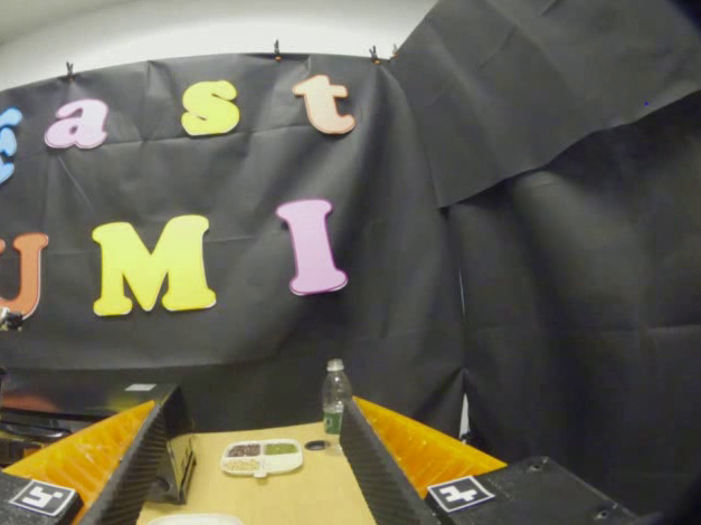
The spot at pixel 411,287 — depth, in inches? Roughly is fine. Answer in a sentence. The estimated depth of the spot at pixel 411,287 from the camera is 43 in.
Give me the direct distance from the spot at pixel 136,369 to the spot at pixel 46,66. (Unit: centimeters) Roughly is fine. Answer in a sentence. As the crow flies, the spot at pixel 136,369 to the spot at pixel 46,66 is 168 cm.
